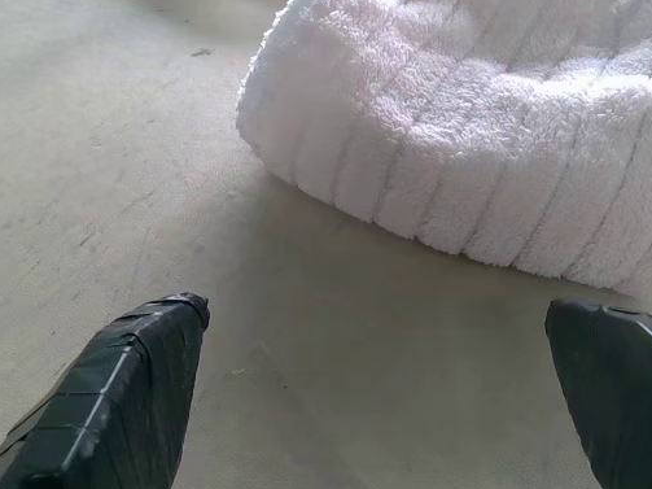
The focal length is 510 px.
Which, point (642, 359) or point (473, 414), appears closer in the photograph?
point (642, 359)

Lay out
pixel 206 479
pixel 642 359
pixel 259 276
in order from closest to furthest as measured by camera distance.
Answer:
pixel 642 359 < pixel 206 479 < pixel 259 276

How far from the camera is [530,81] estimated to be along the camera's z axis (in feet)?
0.41

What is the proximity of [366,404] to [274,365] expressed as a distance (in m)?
0.02

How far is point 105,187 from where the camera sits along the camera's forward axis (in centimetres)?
15.7

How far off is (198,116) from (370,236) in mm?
83

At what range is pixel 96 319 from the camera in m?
0.12

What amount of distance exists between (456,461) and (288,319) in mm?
48

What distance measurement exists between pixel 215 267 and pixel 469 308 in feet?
0.21

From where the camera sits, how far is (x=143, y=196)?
153 mm

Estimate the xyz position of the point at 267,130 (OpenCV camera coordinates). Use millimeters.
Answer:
(-15, -30, 135)

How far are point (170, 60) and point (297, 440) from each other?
0.532ft

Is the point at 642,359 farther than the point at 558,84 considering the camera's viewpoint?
No

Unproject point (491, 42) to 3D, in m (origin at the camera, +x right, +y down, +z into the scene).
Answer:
(0.043, -0.052, 0.133)

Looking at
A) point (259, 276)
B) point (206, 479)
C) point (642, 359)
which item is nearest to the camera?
point (642, 359)

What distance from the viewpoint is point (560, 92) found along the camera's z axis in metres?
0.12

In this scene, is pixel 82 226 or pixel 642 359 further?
pixel 82 226

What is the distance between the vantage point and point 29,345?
121mm

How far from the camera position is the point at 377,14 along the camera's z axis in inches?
4.95

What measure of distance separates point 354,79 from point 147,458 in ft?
0.29

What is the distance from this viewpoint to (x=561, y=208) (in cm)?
11.2

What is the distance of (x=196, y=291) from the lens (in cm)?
12.8

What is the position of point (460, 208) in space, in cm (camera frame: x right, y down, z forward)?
(3.1, -0.8, 11.7)
